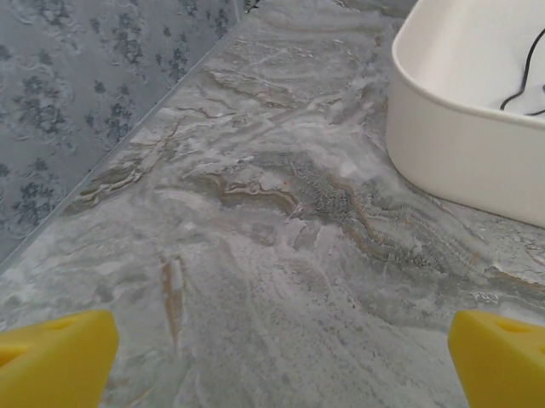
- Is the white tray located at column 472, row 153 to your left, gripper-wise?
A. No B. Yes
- A. No
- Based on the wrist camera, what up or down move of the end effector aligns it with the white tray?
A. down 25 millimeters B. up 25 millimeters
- B. up 25 millimeters
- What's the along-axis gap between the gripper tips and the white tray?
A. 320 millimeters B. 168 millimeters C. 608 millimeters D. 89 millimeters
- D. 89 millimeters
